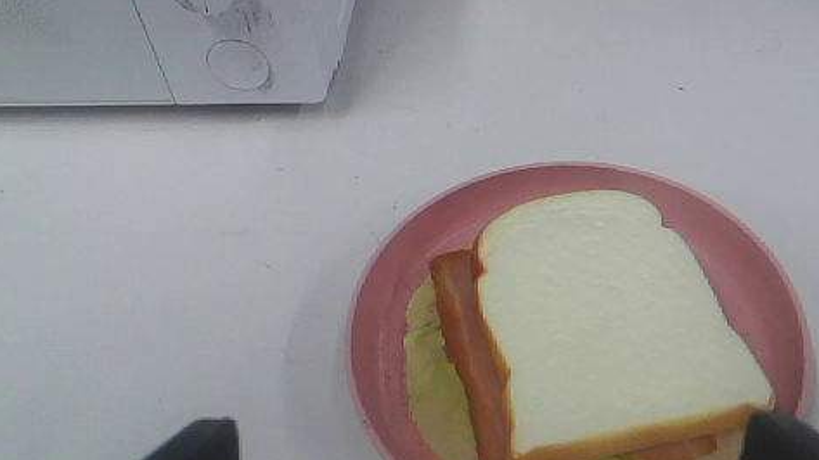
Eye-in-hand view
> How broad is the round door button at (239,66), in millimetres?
35 millimetres
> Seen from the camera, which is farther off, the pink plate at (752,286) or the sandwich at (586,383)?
The pink plate
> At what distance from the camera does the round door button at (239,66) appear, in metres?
0.502 metres
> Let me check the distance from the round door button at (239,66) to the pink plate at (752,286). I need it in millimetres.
310 millimetres
